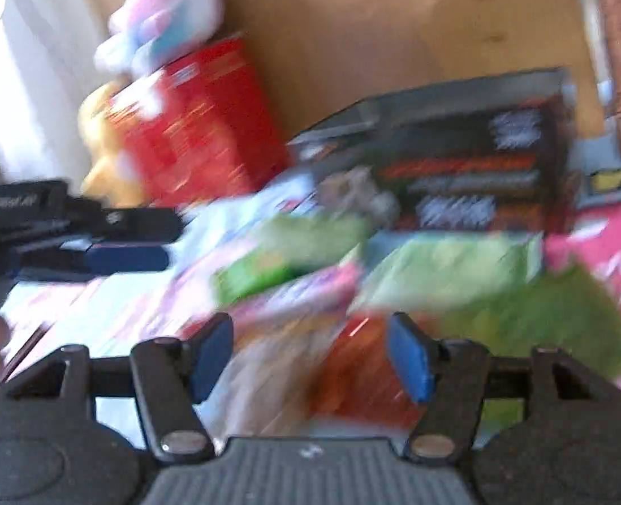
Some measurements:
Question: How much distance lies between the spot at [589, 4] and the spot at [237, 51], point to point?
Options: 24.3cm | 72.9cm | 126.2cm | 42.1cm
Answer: 42.1cm

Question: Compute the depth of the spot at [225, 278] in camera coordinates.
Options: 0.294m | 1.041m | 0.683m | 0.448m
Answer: 0.294m

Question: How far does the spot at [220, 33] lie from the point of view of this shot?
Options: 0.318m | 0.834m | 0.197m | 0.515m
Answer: 0.515m

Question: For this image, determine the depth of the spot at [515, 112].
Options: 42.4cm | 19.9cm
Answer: 19.9cm

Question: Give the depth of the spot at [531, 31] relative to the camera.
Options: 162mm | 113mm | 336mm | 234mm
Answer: 336mm

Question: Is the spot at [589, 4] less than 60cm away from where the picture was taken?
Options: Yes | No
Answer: Yes

